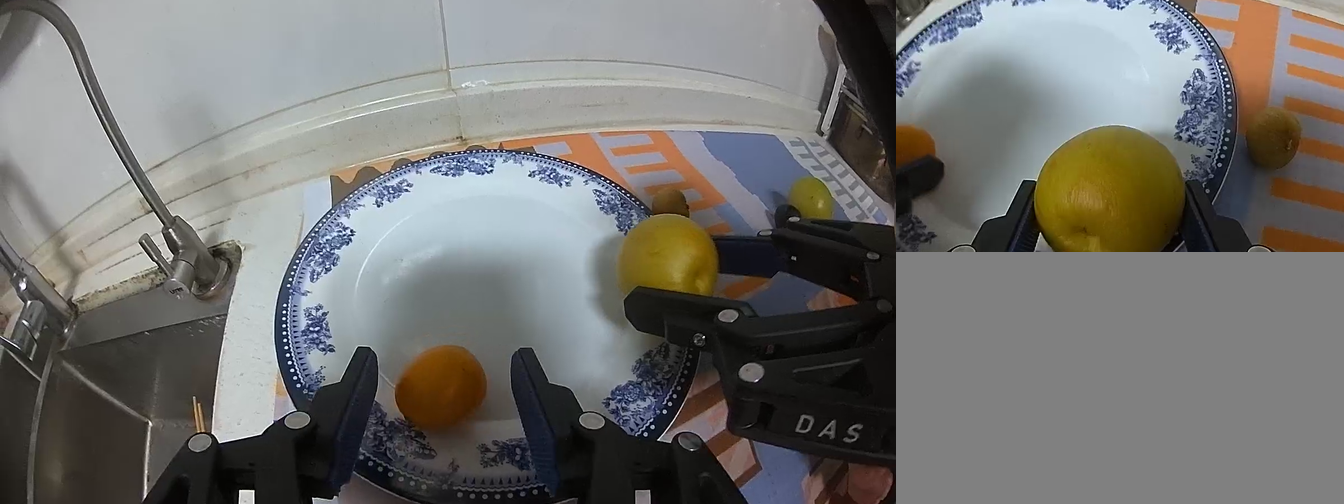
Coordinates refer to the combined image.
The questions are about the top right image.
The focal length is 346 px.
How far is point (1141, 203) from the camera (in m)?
0.090
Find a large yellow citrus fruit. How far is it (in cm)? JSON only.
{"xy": [1109, 197], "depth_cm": 8.9}
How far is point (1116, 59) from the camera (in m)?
0.196
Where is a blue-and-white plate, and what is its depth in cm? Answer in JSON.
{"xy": [1195, 97], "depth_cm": 16.4}
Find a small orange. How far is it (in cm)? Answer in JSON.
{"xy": [902, 145], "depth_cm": 14.6}
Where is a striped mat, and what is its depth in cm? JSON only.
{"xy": [1329, 102], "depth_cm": 16.3}
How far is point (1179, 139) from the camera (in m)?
0.152
